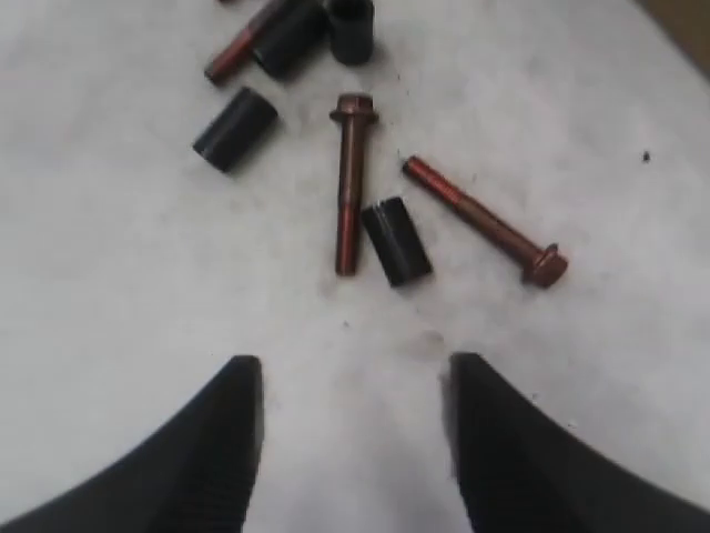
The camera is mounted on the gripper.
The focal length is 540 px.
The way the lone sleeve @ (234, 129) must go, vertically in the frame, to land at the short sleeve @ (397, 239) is down.
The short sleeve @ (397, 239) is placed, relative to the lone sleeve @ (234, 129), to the right in this shot.
